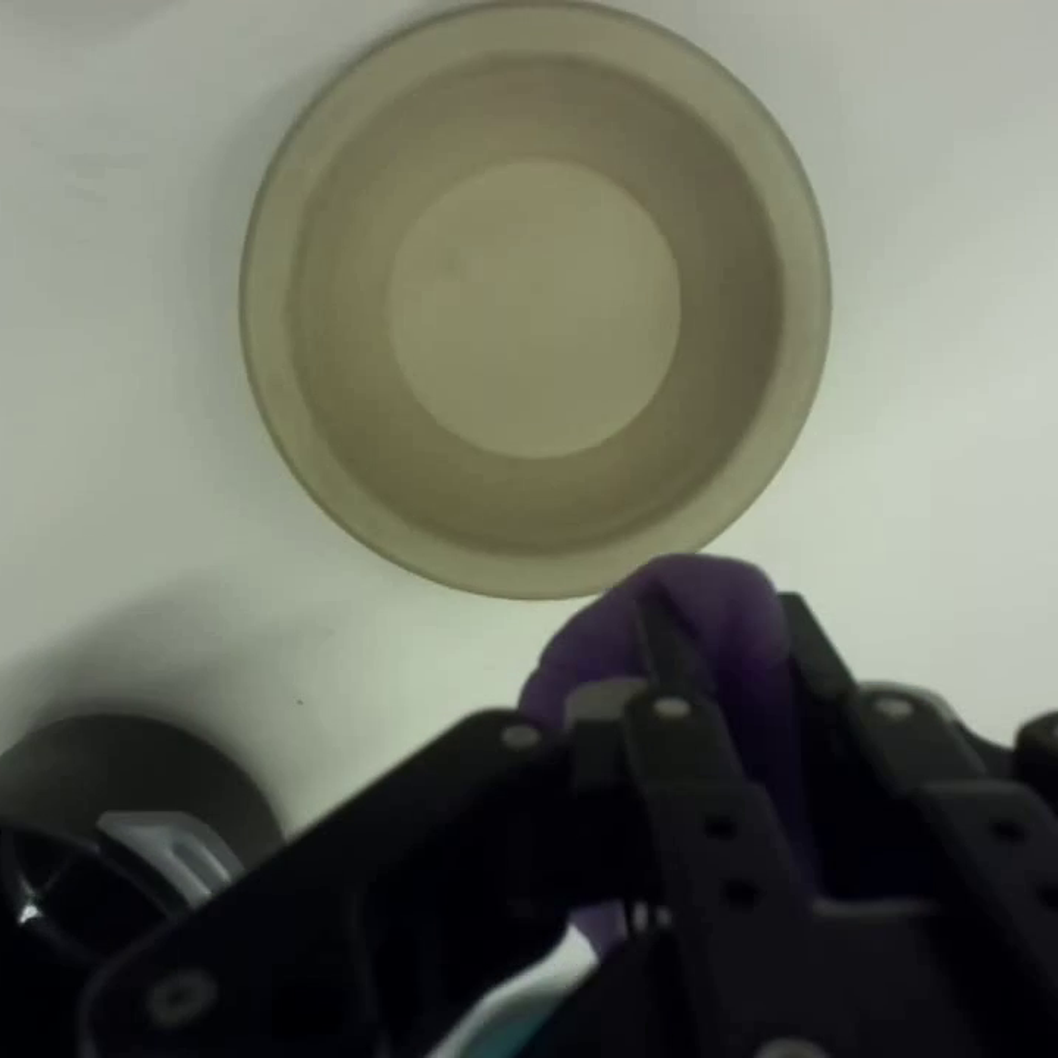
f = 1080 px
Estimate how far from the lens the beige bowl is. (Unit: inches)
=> 12.6 in
